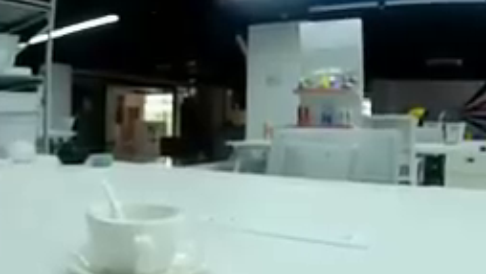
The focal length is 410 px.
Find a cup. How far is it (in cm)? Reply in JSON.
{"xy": [136, 244], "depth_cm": 35.8}
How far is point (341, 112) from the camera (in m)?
4.194
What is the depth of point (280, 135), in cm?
144.5
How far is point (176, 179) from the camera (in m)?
1.162
